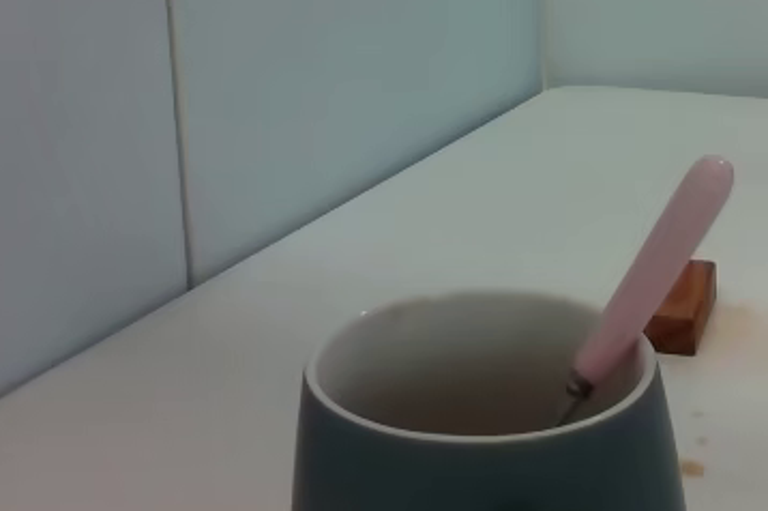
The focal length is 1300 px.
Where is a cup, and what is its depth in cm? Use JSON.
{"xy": [436, 466], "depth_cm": 25.6}
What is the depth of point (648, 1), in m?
0.869
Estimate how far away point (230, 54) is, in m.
0.586
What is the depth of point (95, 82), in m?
0.512
